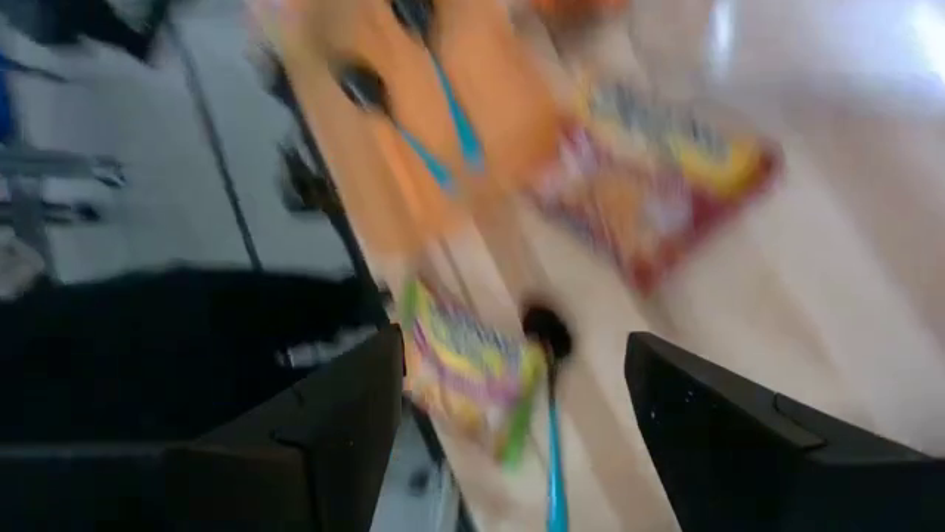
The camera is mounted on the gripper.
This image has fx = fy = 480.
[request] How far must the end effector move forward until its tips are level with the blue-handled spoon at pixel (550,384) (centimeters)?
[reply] Around 23.2 centimeters to go.
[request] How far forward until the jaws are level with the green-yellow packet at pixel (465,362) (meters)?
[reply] Approx. 0.276 meters.
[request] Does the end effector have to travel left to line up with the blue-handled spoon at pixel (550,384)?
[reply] Nope.
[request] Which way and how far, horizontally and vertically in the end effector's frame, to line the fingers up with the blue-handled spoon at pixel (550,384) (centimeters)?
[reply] It's 5.0 centimeters to the right and 16.6 centimeters down in the gripper's frame.
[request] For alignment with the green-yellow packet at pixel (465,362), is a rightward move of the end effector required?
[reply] Nope.
